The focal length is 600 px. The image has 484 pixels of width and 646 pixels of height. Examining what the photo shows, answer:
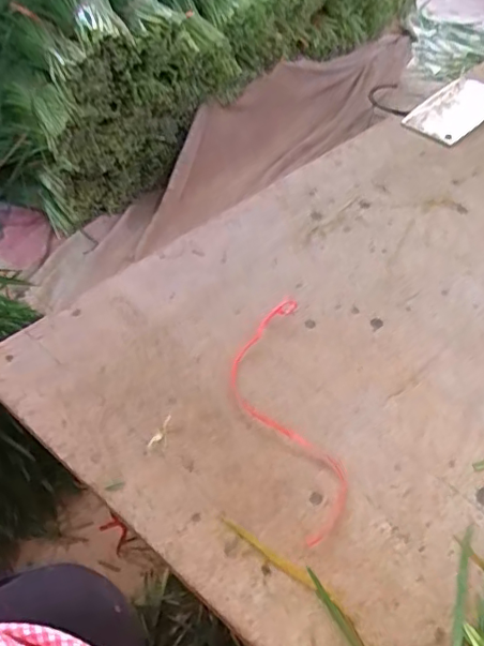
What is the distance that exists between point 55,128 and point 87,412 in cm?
78.2

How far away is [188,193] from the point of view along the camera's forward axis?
4.468 ft

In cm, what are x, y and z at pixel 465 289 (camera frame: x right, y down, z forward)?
(24.3, -3.4, 66.0)

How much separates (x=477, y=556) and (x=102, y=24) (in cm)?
100.3

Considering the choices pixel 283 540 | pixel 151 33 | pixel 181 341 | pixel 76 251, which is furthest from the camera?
pixel 76 251

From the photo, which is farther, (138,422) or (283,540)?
(138,422)

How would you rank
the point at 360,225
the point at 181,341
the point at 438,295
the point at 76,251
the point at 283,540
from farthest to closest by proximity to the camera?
the point at 76,251 → the point at 360,225 → the point at 438,295 → the point at 181,341 → the point at 283,540

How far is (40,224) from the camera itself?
1302 mm

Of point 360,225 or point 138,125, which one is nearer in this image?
point 360,225

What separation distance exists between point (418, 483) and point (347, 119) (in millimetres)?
1281

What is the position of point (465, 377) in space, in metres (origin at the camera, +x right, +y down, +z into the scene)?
(0.214, 0.053, 0.571)

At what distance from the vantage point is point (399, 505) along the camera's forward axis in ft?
1.560

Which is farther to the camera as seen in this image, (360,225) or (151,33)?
(151,33)

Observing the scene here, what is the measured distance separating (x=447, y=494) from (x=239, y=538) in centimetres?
17.7

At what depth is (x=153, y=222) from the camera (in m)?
1.302

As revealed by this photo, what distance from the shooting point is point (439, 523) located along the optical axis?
18.28 inches

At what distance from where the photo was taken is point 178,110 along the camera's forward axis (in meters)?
1.286

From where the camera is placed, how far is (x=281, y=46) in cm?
137.0

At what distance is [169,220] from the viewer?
1.329 metres

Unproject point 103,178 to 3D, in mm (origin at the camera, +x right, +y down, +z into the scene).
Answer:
(-280, -286, 1274)

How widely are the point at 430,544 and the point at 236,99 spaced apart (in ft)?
3.730

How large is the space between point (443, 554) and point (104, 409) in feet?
1.010

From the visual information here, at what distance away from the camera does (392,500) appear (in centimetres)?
47.8
